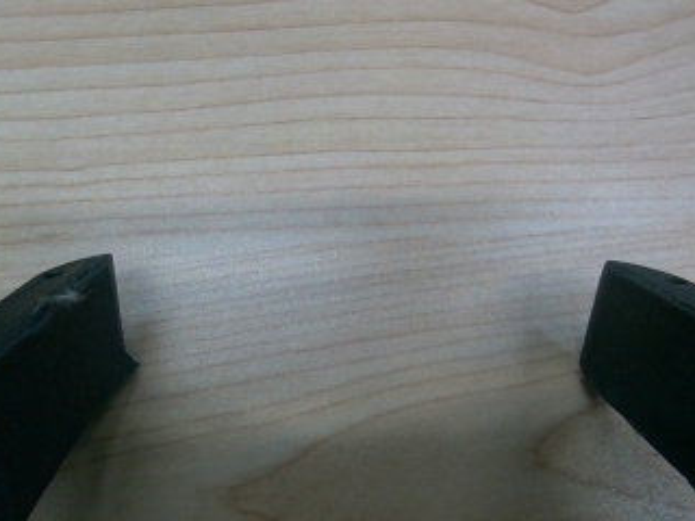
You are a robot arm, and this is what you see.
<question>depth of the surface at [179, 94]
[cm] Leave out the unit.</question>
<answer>12.2</answer>
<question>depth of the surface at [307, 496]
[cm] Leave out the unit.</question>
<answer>8.6</answer>
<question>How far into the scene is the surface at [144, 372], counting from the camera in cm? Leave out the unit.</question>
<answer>9.2</answer>
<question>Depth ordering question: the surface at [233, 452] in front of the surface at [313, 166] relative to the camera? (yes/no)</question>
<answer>yes</answer>
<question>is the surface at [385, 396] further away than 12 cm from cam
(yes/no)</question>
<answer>no</answer>
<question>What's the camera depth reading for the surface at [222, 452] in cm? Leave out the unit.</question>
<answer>8.7</answer>
